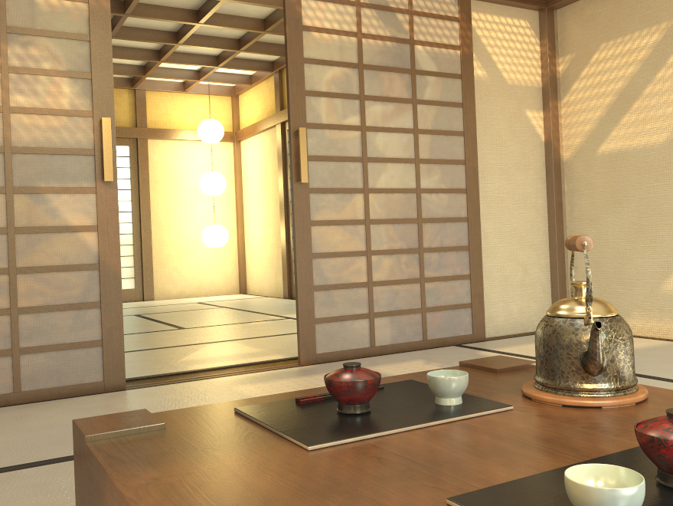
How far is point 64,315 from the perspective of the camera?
10.2ft

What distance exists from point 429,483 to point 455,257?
348 cm

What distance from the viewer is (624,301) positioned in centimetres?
441

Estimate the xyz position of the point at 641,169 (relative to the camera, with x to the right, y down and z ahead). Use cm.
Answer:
(190, -52, 425)

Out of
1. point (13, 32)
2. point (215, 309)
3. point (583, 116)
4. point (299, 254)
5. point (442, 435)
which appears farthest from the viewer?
point (215, 309)

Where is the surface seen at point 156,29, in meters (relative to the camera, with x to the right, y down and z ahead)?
(-1.93, -2.39, 7.19)

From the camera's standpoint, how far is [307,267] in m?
3.73

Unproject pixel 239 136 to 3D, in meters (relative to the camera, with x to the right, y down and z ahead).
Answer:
(-1.40, -1.67, 9.74)

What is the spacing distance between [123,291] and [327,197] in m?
6.05

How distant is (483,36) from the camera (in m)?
4.52

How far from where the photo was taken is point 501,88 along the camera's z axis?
460cm

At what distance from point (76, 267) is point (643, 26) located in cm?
358

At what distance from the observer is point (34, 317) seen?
120 inches

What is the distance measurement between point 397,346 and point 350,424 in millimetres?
2948

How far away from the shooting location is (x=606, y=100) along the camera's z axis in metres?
4.46

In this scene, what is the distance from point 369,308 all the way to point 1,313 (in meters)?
1.92

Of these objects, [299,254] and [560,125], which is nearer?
[299,254]

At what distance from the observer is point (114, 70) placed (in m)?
8.37

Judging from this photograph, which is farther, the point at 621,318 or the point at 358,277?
the point at 358,277

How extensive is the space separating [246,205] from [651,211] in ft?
21.2

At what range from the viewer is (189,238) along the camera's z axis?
31.4ft

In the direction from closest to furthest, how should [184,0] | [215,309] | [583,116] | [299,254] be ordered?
[299,254], [583,116], [184,0], [215,309]

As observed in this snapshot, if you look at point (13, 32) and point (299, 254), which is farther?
point (299, 254)
